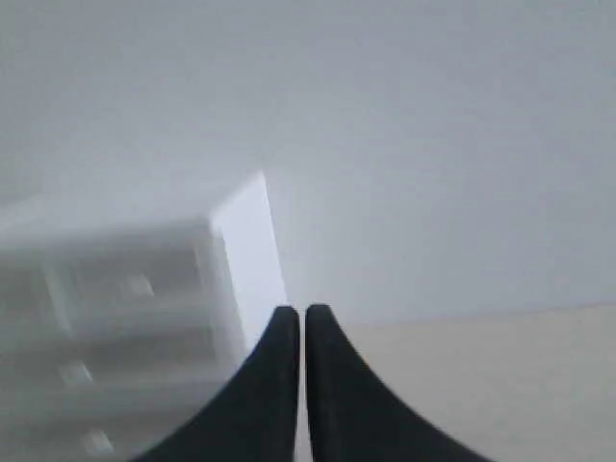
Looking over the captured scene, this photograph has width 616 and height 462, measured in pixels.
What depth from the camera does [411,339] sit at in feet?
2.070

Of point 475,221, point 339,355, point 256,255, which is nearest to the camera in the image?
point 339,355

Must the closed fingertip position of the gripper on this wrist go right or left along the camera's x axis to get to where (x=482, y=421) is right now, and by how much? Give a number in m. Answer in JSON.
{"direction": "right", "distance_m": 0.171}

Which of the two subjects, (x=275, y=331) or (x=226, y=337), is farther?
(x=226, y=337)

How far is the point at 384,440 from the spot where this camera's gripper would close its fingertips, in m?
0.058

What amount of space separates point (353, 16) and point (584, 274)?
1.522 ft

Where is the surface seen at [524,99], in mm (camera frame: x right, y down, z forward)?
(276, -142, 608)

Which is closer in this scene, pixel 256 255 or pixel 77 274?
pixel 77 274

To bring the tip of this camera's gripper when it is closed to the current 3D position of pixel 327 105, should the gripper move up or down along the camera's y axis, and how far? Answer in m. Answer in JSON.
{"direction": "up", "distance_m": 0.173}

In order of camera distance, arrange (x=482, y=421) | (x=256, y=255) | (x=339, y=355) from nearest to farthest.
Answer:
(x=339, y=355), (x=482, y=421), (x=256, y=255)

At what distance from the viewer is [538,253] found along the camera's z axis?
0.653 meters

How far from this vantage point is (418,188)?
25.51 inches

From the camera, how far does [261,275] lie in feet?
1.928

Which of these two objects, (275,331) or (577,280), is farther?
(577,280)

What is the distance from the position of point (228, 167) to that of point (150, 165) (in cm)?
11.3

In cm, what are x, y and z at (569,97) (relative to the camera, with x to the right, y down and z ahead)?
(33.0, -14.2, 60.2)

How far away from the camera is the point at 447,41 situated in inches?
23.61

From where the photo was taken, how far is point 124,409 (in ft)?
1.664

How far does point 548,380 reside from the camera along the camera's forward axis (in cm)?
51.0

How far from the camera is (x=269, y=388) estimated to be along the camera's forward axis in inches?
3.13

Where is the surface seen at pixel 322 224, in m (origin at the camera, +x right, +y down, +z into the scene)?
(0.023, 0.020, 0.673)

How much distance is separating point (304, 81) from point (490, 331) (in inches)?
16.10

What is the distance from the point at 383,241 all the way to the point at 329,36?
285 mm

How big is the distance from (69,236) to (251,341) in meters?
0.210

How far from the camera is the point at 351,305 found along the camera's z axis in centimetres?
69.8

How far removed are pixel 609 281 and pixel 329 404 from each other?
70.8 centimetres

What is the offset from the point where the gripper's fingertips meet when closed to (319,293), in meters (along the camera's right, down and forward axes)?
(0.019, 0.089, 0.579)
